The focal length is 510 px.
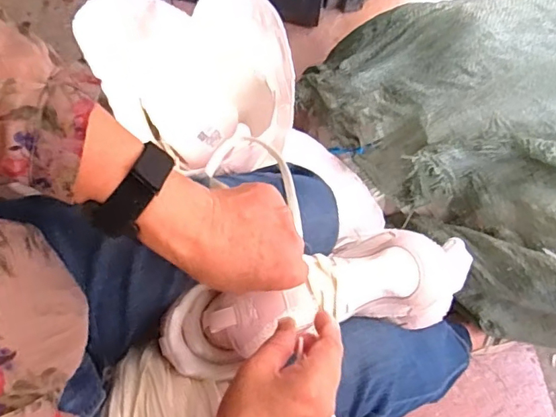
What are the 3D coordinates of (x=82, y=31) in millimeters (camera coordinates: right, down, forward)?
(-184, -167, 481)

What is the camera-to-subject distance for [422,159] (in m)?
0.69

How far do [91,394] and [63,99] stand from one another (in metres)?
0.21

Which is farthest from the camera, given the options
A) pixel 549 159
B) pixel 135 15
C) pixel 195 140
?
pixel 549 159

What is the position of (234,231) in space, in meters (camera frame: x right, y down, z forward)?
(-0.029, 0.015, 0.338)

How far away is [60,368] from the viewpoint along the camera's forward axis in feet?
0.96

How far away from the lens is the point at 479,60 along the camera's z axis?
68.9cm

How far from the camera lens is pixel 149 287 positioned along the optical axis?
1.426ft

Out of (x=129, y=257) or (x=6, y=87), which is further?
(x=129, y=257)

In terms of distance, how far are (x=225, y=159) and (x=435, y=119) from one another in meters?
0.34

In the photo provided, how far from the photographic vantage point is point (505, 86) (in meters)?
0.68

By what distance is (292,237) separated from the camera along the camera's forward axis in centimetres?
35.2

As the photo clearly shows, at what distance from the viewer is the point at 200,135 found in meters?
0.56

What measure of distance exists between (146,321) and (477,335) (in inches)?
21.31

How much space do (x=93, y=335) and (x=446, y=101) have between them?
1.761 ft

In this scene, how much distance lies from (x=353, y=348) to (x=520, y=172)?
39.9 cm

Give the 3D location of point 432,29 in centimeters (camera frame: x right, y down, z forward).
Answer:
(21.6, -25.0, 71.3)

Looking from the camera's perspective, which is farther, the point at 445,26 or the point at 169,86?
the point at 445,26

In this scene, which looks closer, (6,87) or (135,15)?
(6,87)

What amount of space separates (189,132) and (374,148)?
0.998ft

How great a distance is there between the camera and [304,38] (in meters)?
0.98

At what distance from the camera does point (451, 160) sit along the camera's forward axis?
68.8cm

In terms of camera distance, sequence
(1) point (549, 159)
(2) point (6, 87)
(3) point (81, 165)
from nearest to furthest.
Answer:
(2) point (6, 87)
(3) point (81, 165)
(1) point (549, 159)
